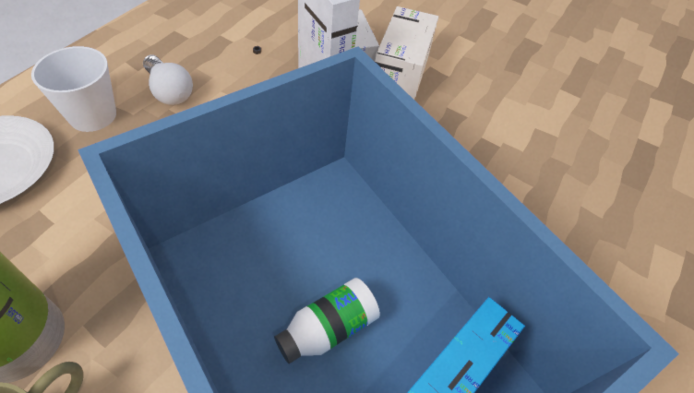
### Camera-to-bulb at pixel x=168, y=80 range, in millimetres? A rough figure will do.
640 millimeters.

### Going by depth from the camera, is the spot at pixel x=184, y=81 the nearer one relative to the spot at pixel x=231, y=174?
No.

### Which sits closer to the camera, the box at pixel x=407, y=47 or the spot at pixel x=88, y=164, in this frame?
The spot at pixel x=88, y=164.

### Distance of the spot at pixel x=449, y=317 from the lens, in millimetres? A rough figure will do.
524 millimeters.

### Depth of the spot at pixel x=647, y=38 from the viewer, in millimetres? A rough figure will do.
873 millimeters.

